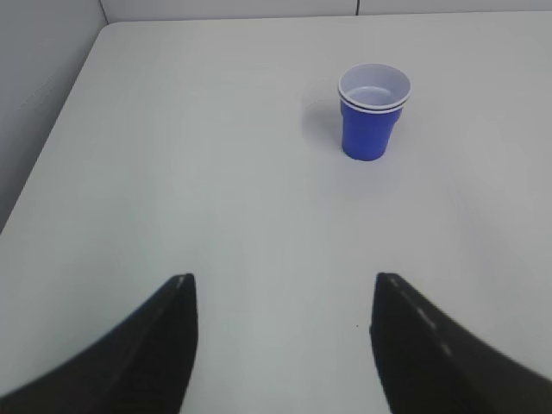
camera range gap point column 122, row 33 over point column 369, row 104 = 212 millimeters
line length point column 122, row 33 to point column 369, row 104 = 424 millimeters
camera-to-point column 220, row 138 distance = 506 millimeters
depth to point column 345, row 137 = 465 millimeters
